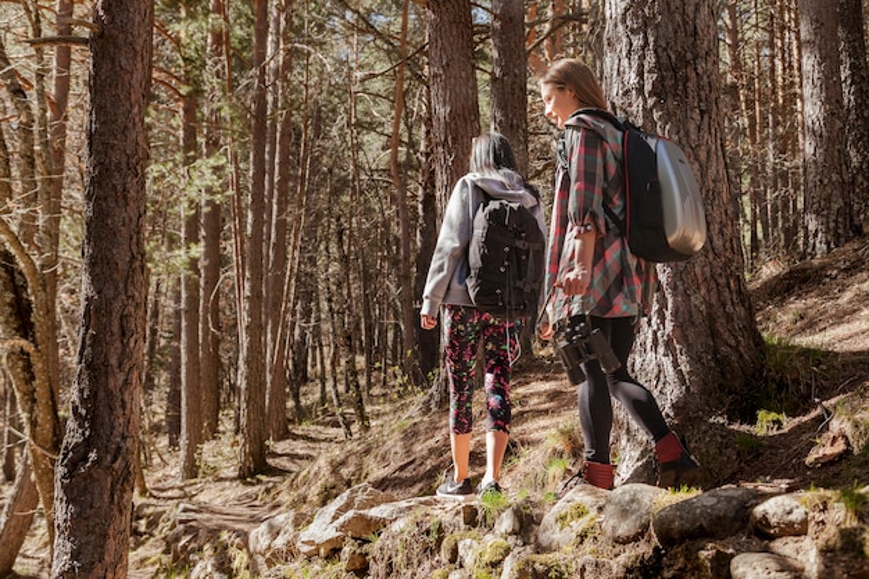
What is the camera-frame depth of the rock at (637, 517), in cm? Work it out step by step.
Opposite edges: (642, 483), (615, 542)
Physical span parallel to the image plane: about 27.6 cm
Span in the image = sqrt((642 - 615)^2 + (542 - 483)^2) = 65 px
Focal length: about 760 px
Distance from the camera = focal length * physical span / span in the image = 760 * 27.6 / 65 = 322.7 cm
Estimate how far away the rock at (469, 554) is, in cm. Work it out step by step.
Opposite edges: (469, 537), (469, 570)
Physical span parallel to the image plane: about 17.1 cm
Span in the image = 570 - 537 = 33 px
Distance from the camera = focal length * physical span / span in the image = 760 * 17.1 / 33 = 393.8 cm
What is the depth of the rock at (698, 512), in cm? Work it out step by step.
Opposite edges: (652, 520), (756, 500)
Physical span parallel to the image plane: about 41.1 cm
Span in the image = sqrt((756 - 652)^2 + (520 - 500)^2) = 106 px
Distance from the camera = focal length * physical span / span in the image = 760 * 41.1 / 106 = 294.7 cm
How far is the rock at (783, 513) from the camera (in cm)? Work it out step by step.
Opposite edges: (750, 516), (809, 516)
Physical span parallel to the image plane: about 21.2 cm
Span in the image = 809 - 750 = 59 px
Distance from the camera = focal length * physical span / span in the image = 760 * 21.2 / 59 = 273.1 cm
